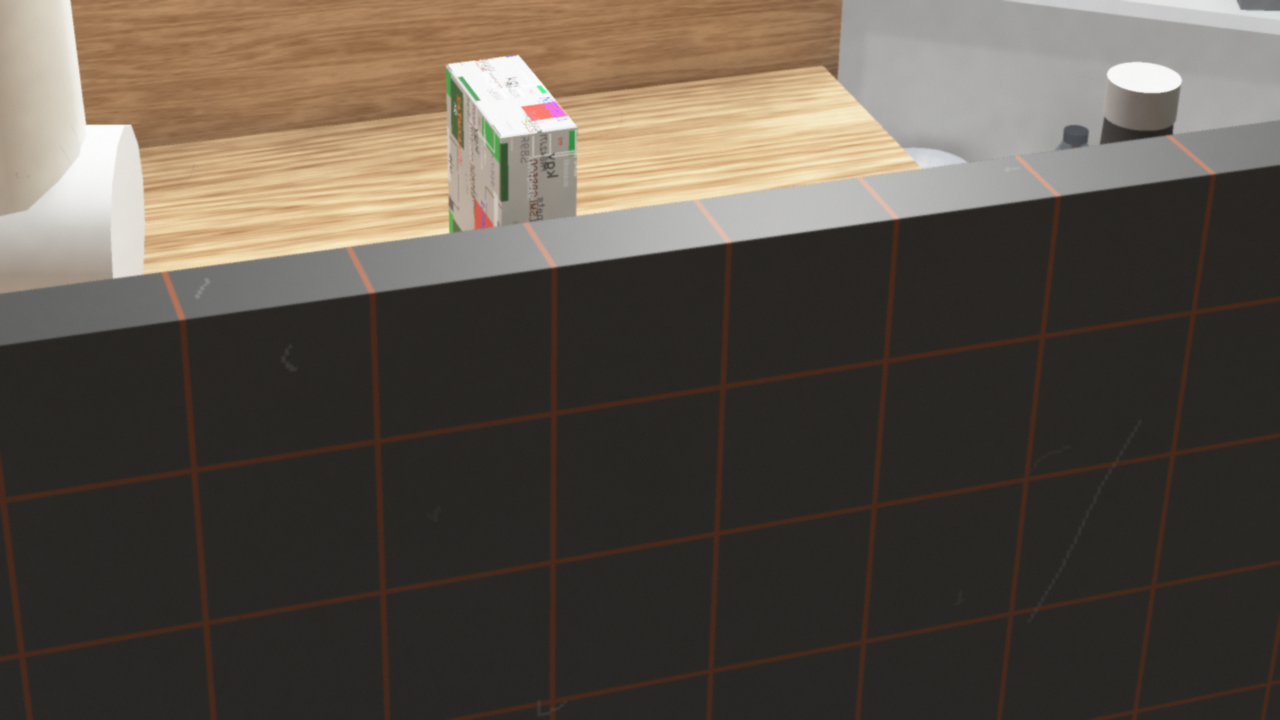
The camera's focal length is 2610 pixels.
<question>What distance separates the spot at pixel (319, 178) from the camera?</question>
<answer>~164.9 cm.</answer>
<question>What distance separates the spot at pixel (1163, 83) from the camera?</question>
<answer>~106.7 cm.</answer>
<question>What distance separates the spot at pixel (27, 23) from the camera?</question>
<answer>~112.3 cm.</answer>
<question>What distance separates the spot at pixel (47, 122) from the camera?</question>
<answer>~115.6 cm.</answer>
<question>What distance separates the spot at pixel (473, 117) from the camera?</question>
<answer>~134.7 cm.</answer>
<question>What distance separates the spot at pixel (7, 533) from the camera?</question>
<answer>~50.5 cm.</answer>
